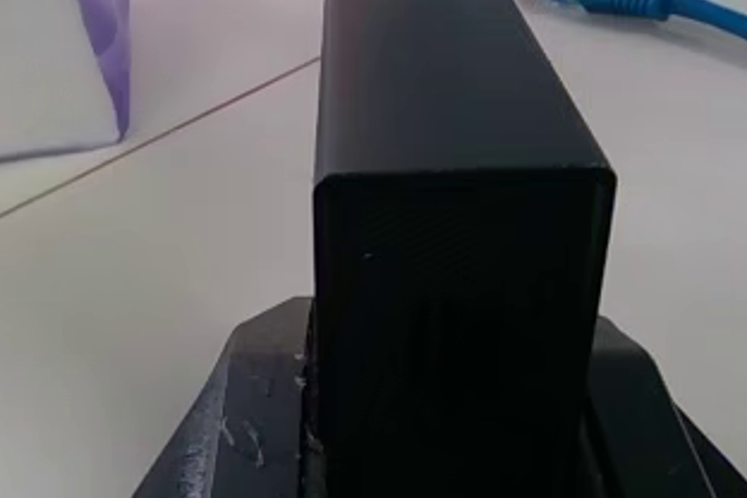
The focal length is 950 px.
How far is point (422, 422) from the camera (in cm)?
6.9
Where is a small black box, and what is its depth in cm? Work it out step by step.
Pixel: (463, 190)
Edge pixels: (313, 351), (586, 361)
Size in pixels = sqrt((586 - 313)^2 + (361 - 351)^2) = 273 px
True size ≈ 1.9 cm
Distance = focal length * true size / size in pixels = 950 * 1.9 / 273 = 6.6 cm
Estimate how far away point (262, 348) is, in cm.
7.9
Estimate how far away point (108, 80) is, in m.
0.203
